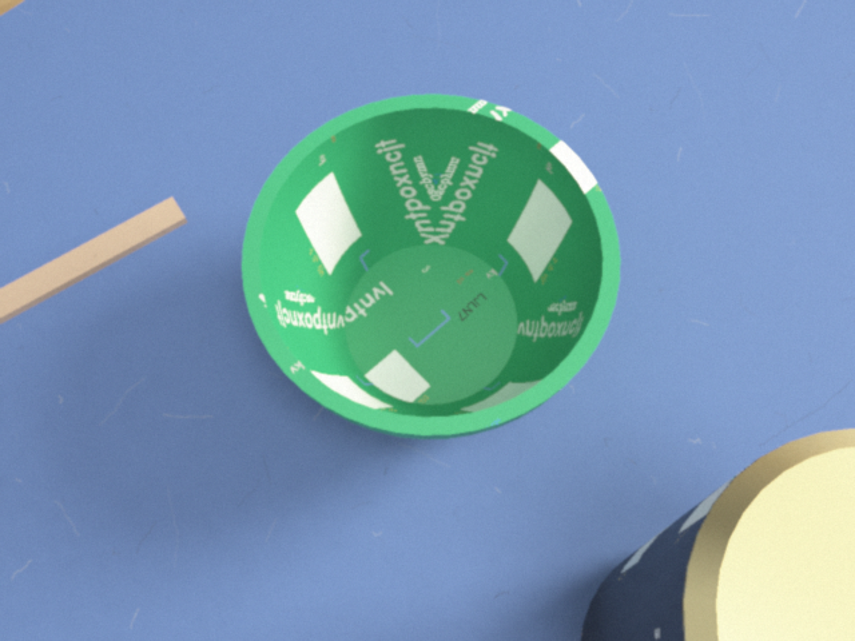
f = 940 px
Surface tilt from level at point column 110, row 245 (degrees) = 0
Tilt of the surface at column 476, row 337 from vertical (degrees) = 90
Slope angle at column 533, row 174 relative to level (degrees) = 75
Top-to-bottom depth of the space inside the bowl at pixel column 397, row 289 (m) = 0.05
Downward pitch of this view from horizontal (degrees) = 68
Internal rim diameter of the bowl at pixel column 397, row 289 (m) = 0.09
